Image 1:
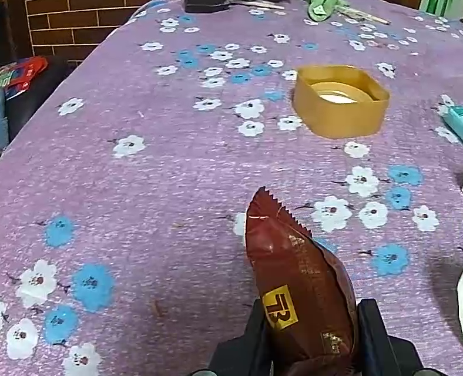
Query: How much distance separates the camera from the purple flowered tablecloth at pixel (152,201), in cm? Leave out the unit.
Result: 20.7
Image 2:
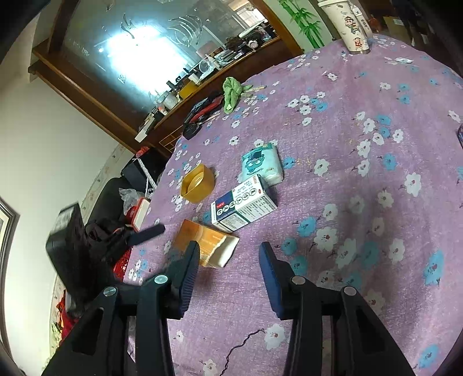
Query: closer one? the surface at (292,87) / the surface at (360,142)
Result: surface at (360,142)
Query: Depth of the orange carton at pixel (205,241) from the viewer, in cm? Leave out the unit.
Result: 22.2
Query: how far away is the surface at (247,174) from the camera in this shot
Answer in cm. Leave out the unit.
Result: 24.6
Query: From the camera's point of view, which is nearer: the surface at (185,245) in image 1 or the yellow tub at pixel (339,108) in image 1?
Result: surface at (185,245) in image 1
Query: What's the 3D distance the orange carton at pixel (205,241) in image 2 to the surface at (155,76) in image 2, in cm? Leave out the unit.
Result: 125.3
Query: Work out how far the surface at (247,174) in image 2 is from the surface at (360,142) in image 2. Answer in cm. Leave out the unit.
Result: 16.2
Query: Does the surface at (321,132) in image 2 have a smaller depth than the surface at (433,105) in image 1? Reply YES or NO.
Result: YES
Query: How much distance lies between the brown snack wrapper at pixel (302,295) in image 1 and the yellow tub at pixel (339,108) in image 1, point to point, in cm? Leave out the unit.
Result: 17.6
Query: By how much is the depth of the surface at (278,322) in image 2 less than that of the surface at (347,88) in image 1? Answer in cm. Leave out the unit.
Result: 15.2
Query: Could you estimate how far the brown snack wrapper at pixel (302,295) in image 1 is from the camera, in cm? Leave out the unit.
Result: 9.8
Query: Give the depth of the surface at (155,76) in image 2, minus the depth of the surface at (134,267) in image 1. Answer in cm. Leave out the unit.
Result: 76.5
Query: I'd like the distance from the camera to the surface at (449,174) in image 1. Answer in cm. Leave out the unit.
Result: 22.7
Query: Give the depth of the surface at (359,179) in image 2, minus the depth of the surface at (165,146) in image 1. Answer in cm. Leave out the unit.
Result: -9.5
